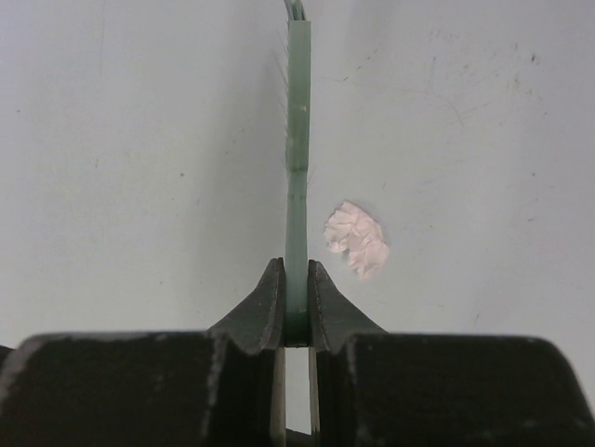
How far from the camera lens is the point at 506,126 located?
38.9 cm

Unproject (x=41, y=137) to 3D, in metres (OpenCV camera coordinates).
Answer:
(-0.305, -0.098, 0.430)

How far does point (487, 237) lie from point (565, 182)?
102 mm

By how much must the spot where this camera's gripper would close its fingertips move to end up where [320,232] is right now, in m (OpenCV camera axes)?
(0.027, -0.004, 0.252)

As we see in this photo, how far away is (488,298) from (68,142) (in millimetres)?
514

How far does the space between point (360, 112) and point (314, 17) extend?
0.121 meters

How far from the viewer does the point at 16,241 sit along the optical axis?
1.406 feet

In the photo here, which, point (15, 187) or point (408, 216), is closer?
point (408, 216)

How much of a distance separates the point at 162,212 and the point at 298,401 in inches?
10.44

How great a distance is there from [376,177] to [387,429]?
14.88 inches

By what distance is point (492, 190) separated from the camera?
1.275ft

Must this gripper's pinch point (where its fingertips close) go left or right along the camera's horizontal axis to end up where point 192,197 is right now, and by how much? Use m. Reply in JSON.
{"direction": "left", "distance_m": 0.118}

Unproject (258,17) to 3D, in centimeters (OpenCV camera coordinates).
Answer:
(-4.3, -23.3, 41.4)

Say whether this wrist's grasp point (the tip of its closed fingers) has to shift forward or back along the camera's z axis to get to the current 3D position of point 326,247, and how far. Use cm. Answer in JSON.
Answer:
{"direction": "forward", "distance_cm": 25.1}

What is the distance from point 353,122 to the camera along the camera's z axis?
1.318ft

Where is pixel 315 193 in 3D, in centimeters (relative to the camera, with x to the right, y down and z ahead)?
(2.1, -3.0, 40.3)

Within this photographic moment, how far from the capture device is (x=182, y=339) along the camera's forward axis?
3.6 centimetres

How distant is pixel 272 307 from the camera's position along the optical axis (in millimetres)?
95

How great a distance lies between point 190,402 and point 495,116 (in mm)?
441

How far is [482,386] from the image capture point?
3.1cm

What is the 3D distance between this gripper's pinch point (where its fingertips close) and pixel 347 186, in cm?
26.3

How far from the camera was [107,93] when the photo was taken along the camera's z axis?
0.425m

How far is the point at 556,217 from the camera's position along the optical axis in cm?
38.3

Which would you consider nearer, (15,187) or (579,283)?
(579,283)

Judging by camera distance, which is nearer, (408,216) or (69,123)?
(408,216)
